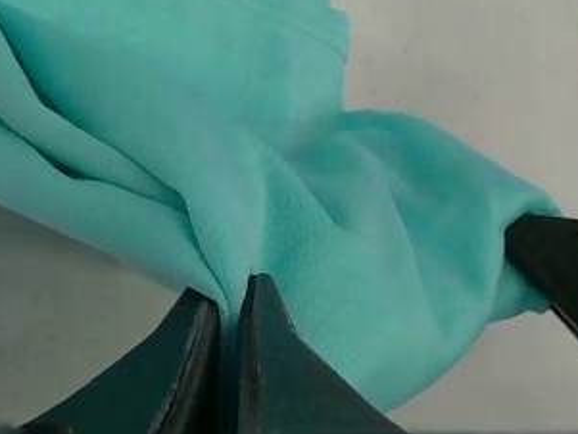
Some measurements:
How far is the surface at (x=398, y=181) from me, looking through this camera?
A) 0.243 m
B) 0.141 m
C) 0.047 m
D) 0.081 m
A
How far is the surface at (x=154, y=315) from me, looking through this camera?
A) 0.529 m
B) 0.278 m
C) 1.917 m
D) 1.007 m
B
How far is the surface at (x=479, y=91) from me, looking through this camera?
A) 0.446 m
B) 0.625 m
A
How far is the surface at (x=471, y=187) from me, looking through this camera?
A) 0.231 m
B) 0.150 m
A
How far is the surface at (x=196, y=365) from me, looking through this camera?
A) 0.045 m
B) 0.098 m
B
